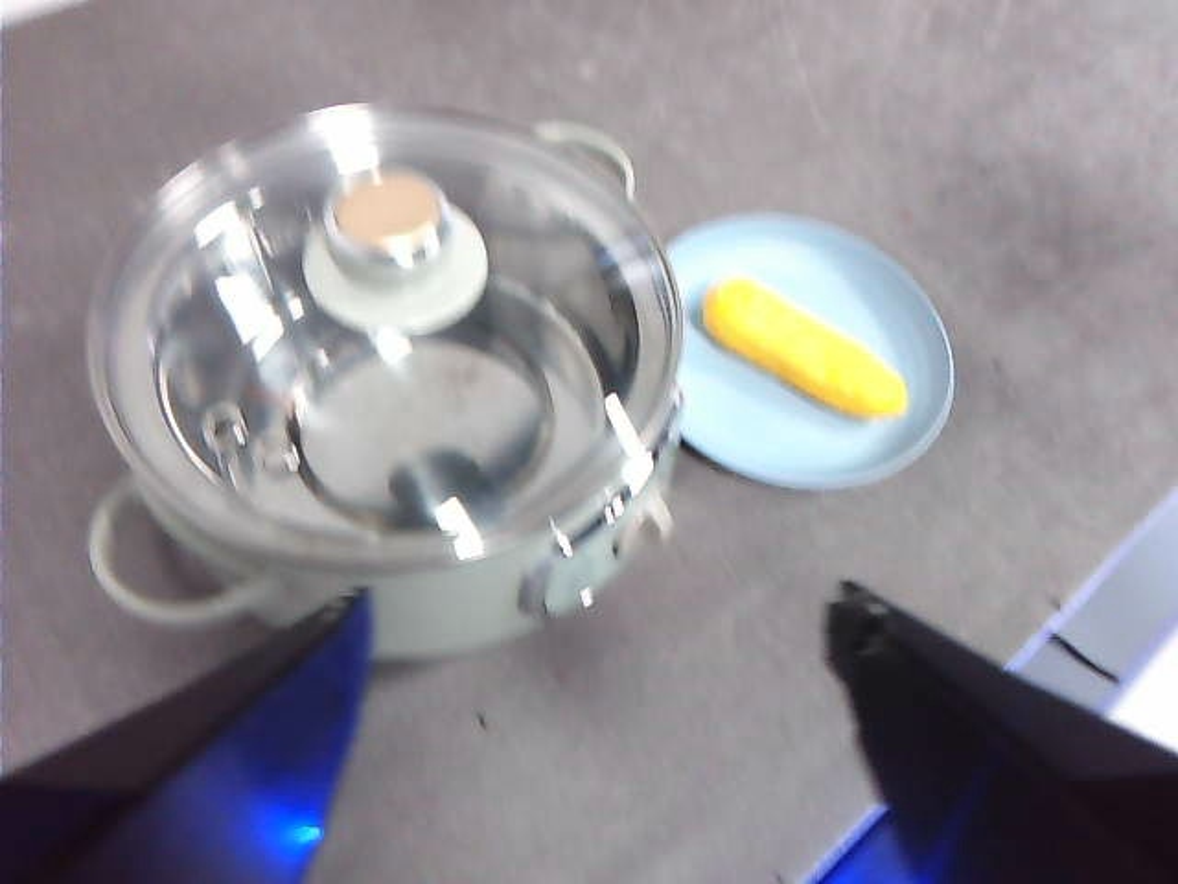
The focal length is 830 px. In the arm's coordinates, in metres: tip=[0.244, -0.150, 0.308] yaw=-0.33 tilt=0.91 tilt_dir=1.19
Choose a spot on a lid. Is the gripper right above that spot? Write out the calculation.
Lid: at (554, 242)
Spot straight below the gripper: (561, 841)
Offset right in the picture ≈ -0.012 m
Offset up in the picture ≈ 0.262 m
Picture right, in the arm's axes = (cos(yaw), sin(yaw)) = (cos(-0.33), sin(-0.33)) = (0.946, -0.324)
Picture up, in the arm's axes = (-sin(yaw), cos(yaw)) = (0.324, 0.946)
Move = offset right * picture right + offset up * picture up = -0.012 * (0.946, -0.324) + 0.262 * (0.324, 0.946) = (0.074, 0.252) m
New position = tip + move = (0.244, -0.150) + (0.074, 0.252) = (0.318, 0.102) m
Length of the move = sqrt(0.074^2 + 0.252^2) = 0.263 m
Lined up (within 0.02 m)? 0.263 >= 0.02, so no
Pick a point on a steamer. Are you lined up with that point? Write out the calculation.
Steamer: at (444, 617)
Spot straight below the gripper: (561, 841)
Offset right in the picture ≈ -0.052 m
Offset up in the picture ≈ 0.074 m
Picture right, in the arm's axes = (cos(yaw), sin(yaw)) = (cos(-0.33), sin(-0.33)) = (0.946, -0.324)
Picture up, in the arm's axes = (-sin(yaw), cos(yaw)) = (0.324, 0.946)
Move = offset right * picture right + offset up * picture up = -0.052 * (0.946, -0.324) + 0.074 * (0.324, 0.946) = (-0.025, 0.087) m
New position = tip + move = (0.244, -0.150) + (-0.025, 0.087) = (0.219, -0.063) m
Length of the move = sqrt((-0.025)^2 + 0.087^2) = 0.091 m
Lined up (within 0.02 m)? 0.091 >= 0.02, so no
